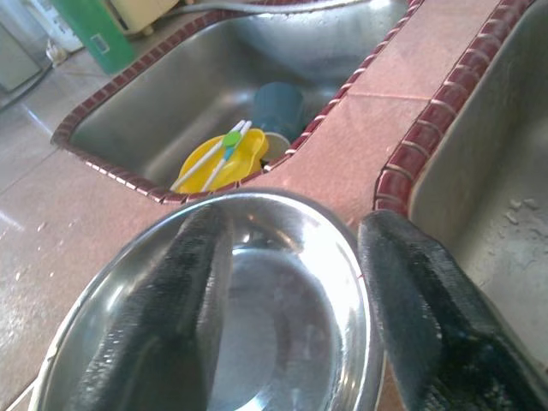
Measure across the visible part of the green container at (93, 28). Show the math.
Real size ≈ 5.6 cm
Opposite edges: (80, 39), (110, 16)
Apparent size = √((110 - 80)² + (39 - 16)²) = 38 px
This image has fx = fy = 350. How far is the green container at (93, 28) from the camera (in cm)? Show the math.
Distance = focal length · real size / apparent size = 350 · 5.6 / 38 = 51.6 cm
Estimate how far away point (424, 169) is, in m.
0.19
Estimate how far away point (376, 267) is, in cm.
8.7
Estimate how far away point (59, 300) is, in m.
0.22
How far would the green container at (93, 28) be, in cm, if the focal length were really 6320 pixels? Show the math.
Distance = focal length · real size / apparent size = 6320 · 5.6 / 38 = 931.4 cm
